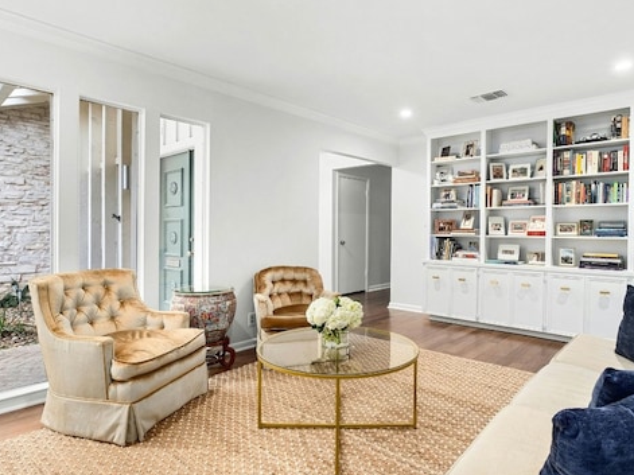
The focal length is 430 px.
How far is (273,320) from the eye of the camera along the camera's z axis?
3463 mm

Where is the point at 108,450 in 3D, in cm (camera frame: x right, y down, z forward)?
(-106, 109, 218)

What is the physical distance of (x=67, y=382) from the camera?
2.34 meters

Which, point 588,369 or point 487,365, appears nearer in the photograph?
point 588,369

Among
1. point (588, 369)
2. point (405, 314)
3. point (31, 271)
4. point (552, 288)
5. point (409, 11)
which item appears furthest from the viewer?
point (405, 314)

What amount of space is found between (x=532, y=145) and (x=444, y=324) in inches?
89.4

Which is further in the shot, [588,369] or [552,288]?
[552,288]

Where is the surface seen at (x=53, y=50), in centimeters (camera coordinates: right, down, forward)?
(-176, -125, 298)

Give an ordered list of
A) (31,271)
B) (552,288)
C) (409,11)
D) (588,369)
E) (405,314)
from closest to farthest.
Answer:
1. (588,369)
2. (409,11)
3. (31,271)
4. (552,288)
5. (405,314)

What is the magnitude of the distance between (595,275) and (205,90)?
13.3 feet

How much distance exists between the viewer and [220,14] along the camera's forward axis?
8.80ft

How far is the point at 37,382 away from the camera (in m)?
2.98

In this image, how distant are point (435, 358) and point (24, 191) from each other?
3422 mm

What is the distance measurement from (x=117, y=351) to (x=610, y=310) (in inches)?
167

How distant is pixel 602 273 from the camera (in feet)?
13.1

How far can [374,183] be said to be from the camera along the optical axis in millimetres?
7610

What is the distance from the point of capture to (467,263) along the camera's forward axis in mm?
4922

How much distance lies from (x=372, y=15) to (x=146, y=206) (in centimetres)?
218

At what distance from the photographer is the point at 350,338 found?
8.92 feet

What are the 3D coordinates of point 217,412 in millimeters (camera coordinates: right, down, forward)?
(-609, 1080, 2604)

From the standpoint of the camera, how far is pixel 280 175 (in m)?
4.43

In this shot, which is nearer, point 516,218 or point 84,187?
point 84,187

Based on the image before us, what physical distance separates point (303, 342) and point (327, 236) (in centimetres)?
428
